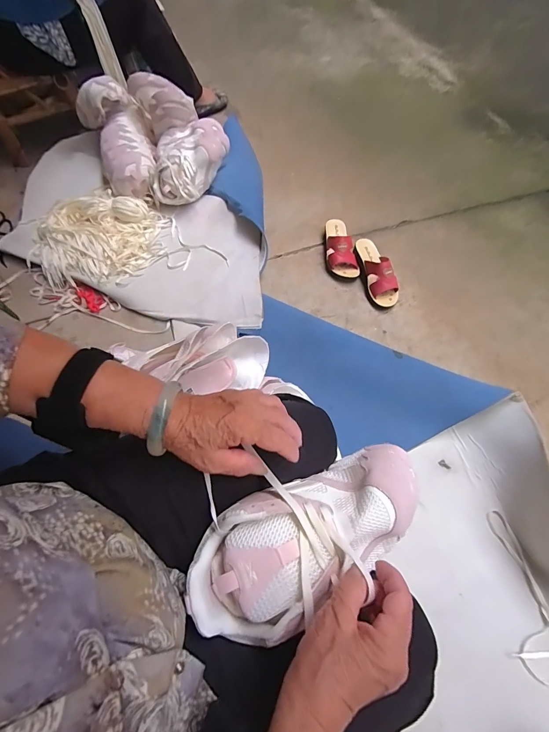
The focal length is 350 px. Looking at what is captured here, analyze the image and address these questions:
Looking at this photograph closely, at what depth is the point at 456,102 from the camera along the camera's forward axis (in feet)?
4.70

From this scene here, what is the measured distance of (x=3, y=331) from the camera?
10.12 inches

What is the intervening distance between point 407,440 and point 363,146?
1.11m

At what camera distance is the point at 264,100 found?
1354mm

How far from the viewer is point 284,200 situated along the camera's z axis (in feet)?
3.76

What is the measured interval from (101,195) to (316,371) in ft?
2.61

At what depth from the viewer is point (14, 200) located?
1.09 metres

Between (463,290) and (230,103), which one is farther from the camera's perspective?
(230,103)

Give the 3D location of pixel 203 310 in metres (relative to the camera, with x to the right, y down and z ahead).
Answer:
(-0.187, -0.147, 0.912)

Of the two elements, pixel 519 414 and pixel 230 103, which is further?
pixel 230 103

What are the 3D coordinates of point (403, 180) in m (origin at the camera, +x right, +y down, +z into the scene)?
(0.447, -0.642, 1.196)

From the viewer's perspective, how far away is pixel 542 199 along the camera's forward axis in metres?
1.21

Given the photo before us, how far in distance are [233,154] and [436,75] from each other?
1.06 m

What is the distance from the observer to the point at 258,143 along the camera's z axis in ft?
4.03

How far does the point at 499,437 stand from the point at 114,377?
812mm

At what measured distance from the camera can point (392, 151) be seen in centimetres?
127.3

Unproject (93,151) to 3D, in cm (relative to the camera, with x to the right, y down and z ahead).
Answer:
(-60.5, -71.7, 115.8)

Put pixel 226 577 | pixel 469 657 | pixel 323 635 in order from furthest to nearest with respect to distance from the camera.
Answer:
pixel 469 657 → pixel 226 577 → pixel 323 635

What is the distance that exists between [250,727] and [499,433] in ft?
2.46

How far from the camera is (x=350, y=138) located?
4.278 ft

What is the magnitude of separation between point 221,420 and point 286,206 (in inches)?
40.36

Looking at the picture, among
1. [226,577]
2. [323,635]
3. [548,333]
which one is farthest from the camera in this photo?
[548,333]

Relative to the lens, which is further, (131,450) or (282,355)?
(282,355)
